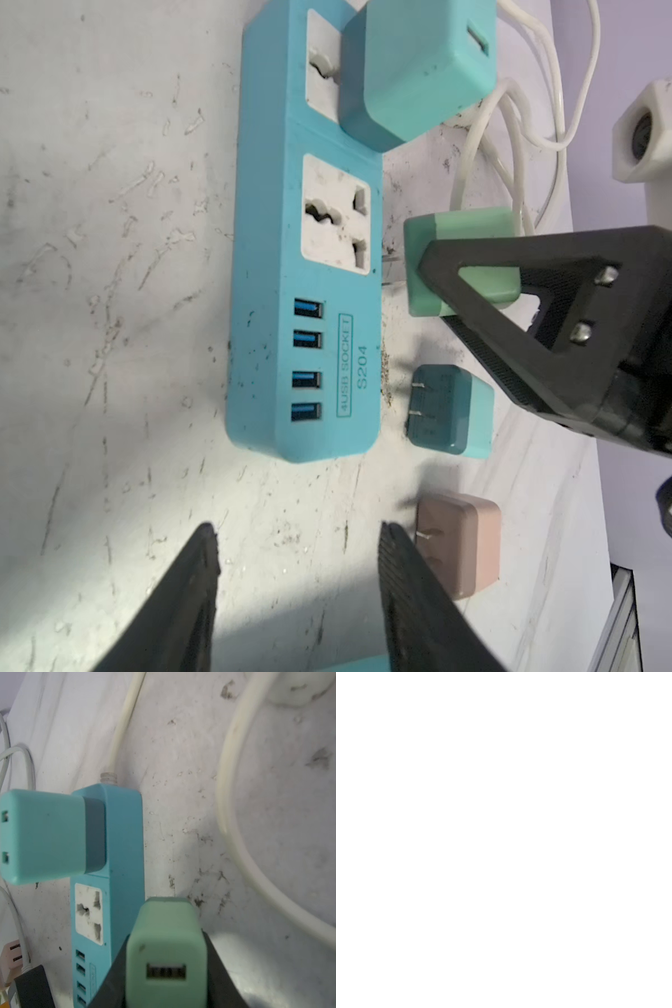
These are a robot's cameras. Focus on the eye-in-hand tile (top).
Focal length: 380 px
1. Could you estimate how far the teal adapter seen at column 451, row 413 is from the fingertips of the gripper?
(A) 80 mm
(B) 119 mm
B
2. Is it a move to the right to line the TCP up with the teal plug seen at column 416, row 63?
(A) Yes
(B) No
A
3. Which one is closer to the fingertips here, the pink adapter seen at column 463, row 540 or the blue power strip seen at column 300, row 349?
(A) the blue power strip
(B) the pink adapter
A
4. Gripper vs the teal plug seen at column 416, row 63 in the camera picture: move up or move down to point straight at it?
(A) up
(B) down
A
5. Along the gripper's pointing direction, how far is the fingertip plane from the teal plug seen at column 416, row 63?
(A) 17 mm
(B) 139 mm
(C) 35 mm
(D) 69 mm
D
